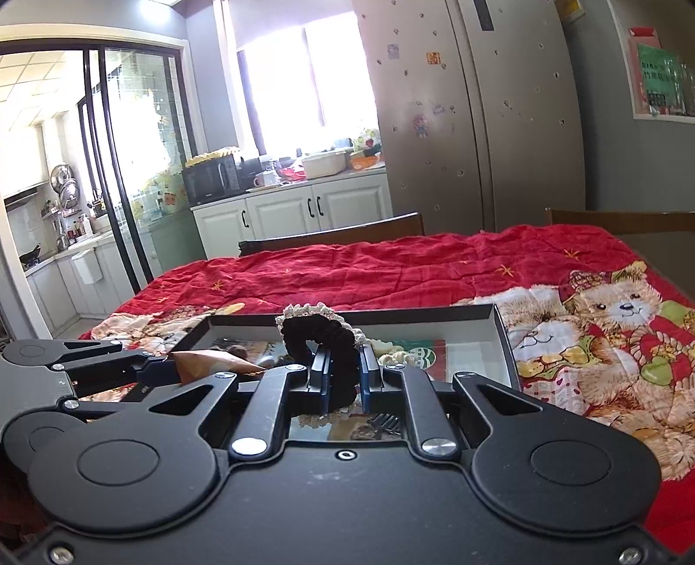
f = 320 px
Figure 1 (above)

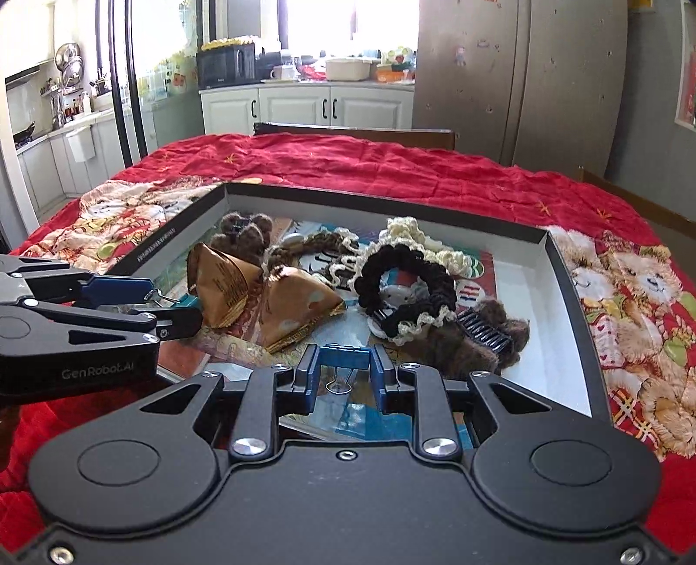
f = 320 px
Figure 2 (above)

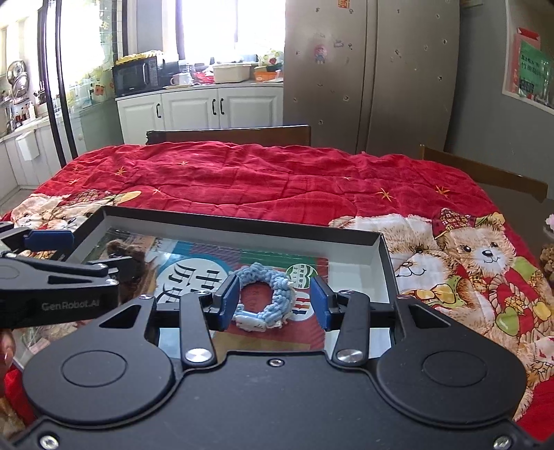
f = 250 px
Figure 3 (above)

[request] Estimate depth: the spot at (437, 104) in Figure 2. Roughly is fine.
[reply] about 45 inches
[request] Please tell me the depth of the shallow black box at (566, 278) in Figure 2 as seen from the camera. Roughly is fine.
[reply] about 8 inches
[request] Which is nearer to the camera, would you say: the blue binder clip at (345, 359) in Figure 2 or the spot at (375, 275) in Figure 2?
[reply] the blue binder clip at (345, 359) in Figure 2
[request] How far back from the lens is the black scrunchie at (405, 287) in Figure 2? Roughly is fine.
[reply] about 8 inches
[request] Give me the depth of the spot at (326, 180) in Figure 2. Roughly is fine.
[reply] about 16 inches
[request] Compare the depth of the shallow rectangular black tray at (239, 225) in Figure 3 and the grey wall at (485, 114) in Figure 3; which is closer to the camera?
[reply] the shallow rectangular black tray
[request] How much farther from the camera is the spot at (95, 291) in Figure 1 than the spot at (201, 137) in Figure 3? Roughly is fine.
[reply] 69 inches
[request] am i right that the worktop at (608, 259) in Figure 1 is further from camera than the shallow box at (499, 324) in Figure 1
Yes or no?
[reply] yes
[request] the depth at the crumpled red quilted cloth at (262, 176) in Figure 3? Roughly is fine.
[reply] about 15 inches
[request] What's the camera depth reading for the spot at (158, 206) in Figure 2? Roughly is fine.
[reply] about 14 inches
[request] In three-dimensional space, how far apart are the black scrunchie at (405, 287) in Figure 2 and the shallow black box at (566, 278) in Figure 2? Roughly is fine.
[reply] about 5 inches
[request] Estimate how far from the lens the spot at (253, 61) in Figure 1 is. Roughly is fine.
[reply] about 77 inches
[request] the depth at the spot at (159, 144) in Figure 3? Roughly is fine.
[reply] about 20 inches
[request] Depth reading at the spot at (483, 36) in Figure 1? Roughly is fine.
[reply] about 38 inches
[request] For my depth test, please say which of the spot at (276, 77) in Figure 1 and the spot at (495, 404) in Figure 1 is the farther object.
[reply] the spot at (276, 77) in Figure 1
